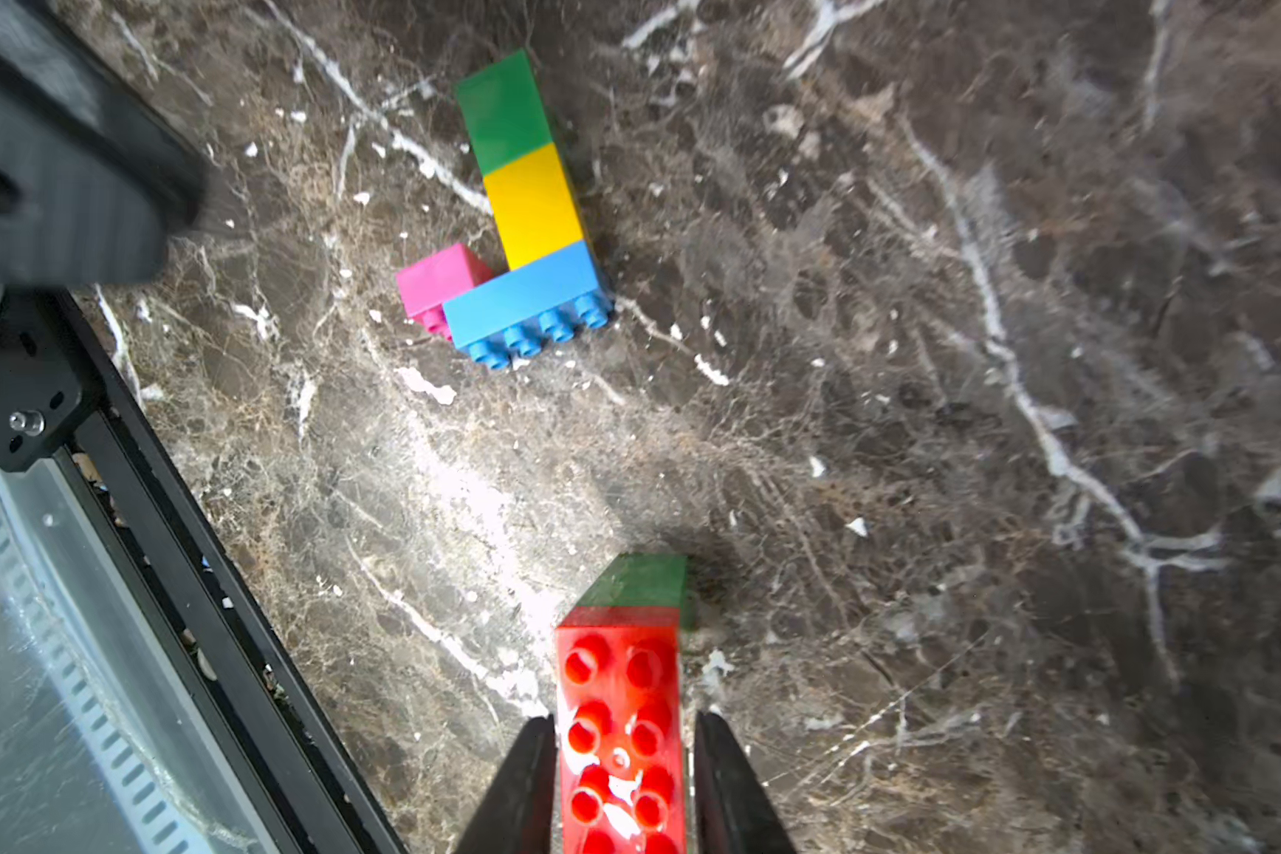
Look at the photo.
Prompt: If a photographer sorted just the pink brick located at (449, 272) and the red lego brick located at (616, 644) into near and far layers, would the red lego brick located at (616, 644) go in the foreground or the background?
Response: the foreground

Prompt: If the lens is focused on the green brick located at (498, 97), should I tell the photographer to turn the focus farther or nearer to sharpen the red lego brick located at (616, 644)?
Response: nearer

